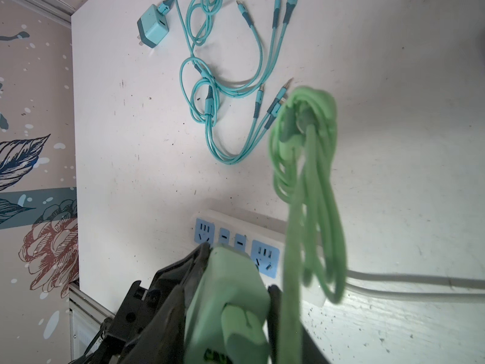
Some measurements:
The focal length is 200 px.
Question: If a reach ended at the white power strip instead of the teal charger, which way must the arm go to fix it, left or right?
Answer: left

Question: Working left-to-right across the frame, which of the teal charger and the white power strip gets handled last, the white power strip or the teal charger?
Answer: the white power strip

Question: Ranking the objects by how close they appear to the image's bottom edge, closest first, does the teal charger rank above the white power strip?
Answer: no

